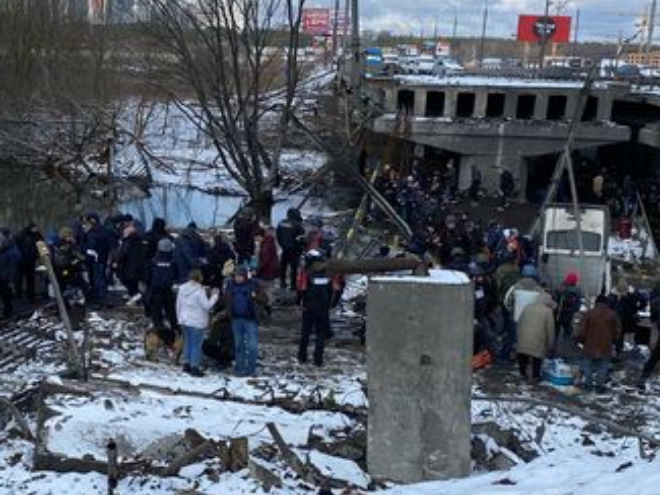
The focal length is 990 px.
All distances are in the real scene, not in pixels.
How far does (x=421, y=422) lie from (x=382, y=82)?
123ft

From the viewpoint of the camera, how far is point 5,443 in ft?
31.9

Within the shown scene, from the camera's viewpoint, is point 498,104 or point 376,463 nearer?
point 376,463

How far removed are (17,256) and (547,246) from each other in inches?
399

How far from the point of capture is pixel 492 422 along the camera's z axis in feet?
34.6

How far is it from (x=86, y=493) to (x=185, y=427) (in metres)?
1.30

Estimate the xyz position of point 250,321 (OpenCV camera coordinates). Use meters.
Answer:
(-0.96, 0.90, 12.00)

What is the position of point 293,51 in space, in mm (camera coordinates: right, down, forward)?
(-1172, -6215, 31432)

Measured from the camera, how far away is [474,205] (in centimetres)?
3635

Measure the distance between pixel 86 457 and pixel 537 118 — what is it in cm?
3551

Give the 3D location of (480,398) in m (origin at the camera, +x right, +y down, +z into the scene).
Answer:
(1.64, 1.68, 11.44)

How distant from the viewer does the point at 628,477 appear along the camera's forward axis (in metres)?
5.31

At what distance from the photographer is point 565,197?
139ft

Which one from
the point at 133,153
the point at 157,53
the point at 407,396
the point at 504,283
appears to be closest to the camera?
the point at 407,396

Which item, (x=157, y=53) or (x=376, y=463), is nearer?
(x=376, y=463)

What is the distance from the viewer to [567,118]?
139 feet

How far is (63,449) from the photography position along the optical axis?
930cm

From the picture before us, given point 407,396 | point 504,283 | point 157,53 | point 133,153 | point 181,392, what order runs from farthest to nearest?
point 133,153
point 157,53
point 504,283
point 181,392
point 407,396

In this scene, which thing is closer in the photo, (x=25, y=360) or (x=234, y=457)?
(x=234, y=457)

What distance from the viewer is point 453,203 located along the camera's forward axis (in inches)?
1378

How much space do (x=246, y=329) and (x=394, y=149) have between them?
106 feet

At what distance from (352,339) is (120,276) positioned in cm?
384

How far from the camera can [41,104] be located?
42.5 meters
